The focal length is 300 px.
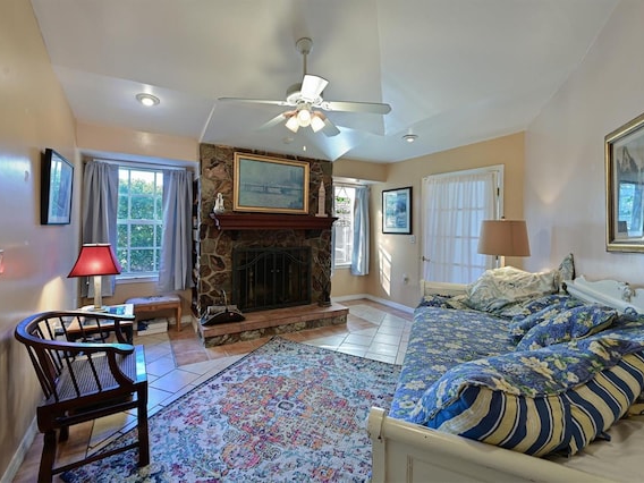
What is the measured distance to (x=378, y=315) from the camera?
4639 mm

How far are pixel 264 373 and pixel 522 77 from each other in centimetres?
330

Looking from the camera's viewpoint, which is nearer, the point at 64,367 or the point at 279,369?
the point at 64,367

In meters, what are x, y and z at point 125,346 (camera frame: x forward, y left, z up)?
(1.54, 1.04, -0.56)

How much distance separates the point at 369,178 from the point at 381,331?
258 cm

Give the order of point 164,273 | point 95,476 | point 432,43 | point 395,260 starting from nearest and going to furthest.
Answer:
point 95,476, point 432,43, point 164,273, point 395,260

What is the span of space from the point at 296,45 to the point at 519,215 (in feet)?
10.0

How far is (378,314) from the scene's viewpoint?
15.4 ft

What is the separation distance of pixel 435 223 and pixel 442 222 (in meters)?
0.11

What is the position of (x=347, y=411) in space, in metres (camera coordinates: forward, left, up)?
(2.12, -0.18, -1.21)

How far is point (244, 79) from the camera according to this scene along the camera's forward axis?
2.62 meters

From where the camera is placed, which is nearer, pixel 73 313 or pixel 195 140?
pixel 73 313

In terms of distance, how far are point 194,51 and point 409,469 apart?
2.86 meters

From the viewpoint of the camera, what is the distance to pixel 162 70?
234 cm

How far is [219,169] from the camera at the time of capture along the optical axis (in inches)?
143

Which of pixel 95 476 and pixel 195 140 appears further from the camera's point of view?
pixel 195 140

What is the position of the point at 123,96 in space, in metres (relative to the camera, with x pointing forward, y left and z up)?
(2.58, 1.77, 1.29)

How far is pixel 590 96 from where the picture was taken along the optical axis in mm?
2162

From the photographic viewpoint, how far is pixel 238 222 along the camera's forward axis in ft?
11.5

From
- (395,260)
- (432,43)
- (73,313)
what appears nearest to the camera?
(73,313)

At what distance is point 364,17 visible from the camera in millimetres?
2299

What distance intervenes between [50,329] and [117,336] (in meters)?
0.39

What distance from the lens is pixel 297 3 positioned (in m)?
2.11
